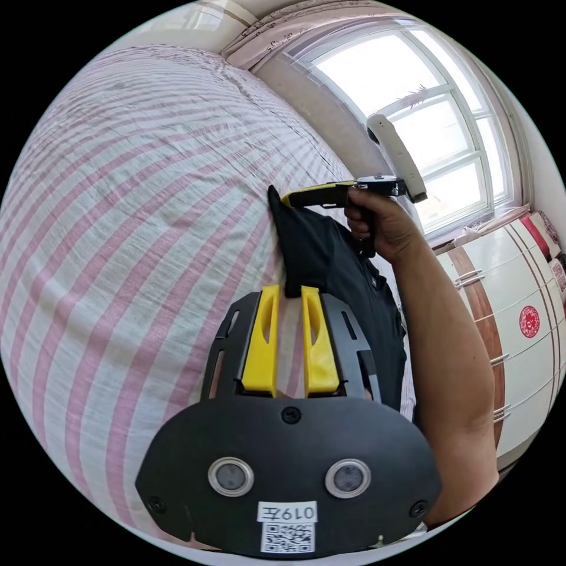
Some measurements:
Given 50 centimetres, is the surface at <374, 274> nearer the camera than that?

Nope

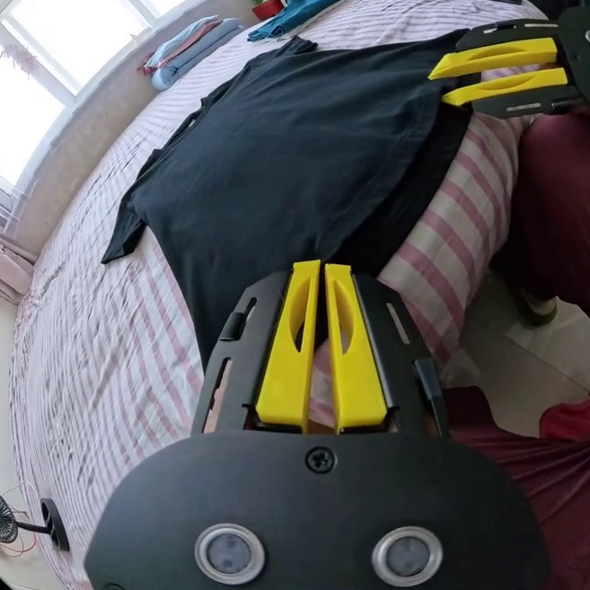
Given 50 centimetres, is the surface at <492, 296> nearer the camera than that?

Nope

